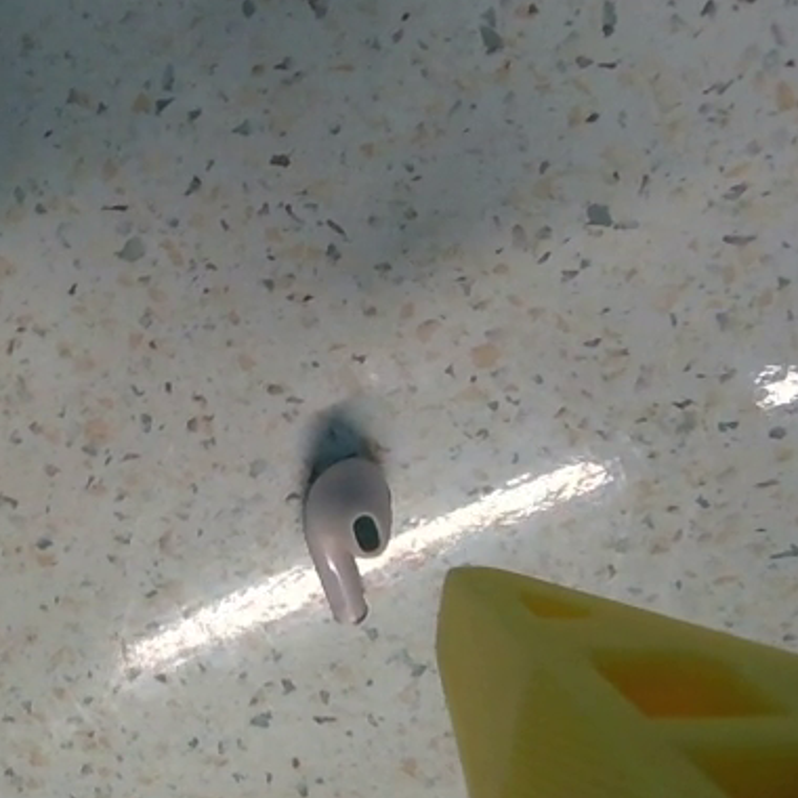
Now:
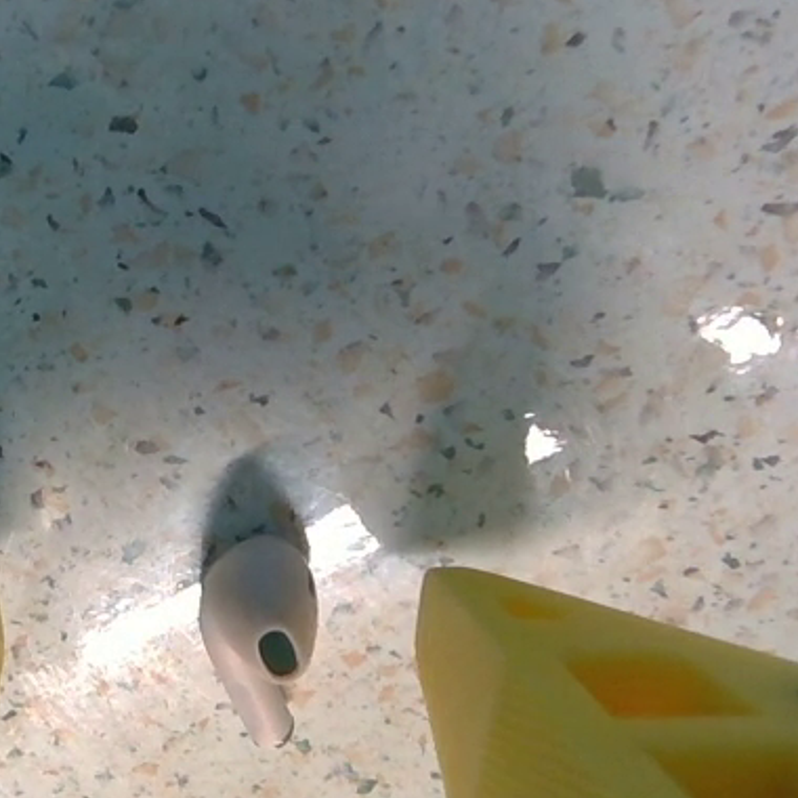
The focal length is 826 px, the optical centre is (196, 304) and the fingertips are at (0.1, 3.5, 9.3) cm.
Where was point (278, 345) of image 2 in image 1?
[375, 319]
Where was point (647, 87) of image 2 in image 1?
[642, 151]
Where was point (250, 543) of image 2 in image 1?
[345, 462]
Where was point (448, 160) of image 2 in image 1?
[501, 195]
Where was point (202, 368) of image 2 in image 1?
[319, 333]
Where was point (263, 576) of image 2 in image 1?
[357, 479]
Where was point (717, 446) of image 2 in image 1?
[691, 411]
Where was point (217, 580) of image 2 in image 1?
[319, 488]
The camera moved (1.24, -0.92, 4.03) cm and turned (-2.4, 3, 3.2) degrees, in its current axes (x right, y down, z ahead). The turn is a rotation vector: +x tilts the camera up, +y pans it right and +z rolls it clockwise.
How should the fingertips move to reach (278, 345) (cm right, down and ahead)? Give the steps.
In image 1: (375, 319)
Lens distortion: small
With the camera's turn undone = (375, 319) rotated by (2.4, -3, -3.2) degrees = (330, 276)
Disparity in y = 276 - 345 = -69 px
Pixels from centre = 276 - 304 = -28 px
Depth = (focal length * move down - pixels from centre * move ahead) / disparity = (826 * (-0.92) - (-28) * 4.03) / (-69) = (-759.92 - (-112.84)) / (-69) = -647.08 / (-69) = 9.4 cm
Right of the camera = (x - centre x) * depth / focal length = (278 - 196) * 9.4 / 826 = 0.9 cm
Down from the camera = (y - centre y) * depth / focal length = (345 - 304) * 9.4 / 826 = 0.5 cm
From the fingertips = (right, down, depth) - fingertips = (0.9, 0.5, 9.4) - (0.1, 3.5, 9.3) = (0.8, -3.0, 0.1) cm
Is that point where the fingertips would close? no
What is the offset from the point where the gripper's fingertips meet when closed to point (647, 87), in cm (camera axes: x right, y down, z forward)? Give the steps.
In image 1: (642, 151)
Lens distortion: small
With the camera's turn undone = (642, 151) rotated by (2.4, -3, -3.2) degrees = (581, 96)
Disparity in x = 581 - 647 = -66 px
Pixels from centre = 581 - 196 = 385 px
Depth = (focal length * move right - pixels from centre * move ahead) / disparity = (826 * 1.24 - 385 * 4.03) / (-66) = (1024.24 - 1551.55) / (-66) = -527.31 / (-66) = 8.0 cm
Right of the camera = (x - centre x) * depth / focal length = (647 - 196) * 8.0 / 826 = 4.4 cm
Down from the camera = (y - centre y) * depth / focal length = (87 - 304) * 8.0 / 826 = -2.1 cm
From the fingertips = (right, down, depth) - fingertips = (4.4, -2.1, 8.0) - (0.1, 3.5, 9.3) = (4.3, -5.6, -1.3) cm
Is that point where the fingertips would close? no
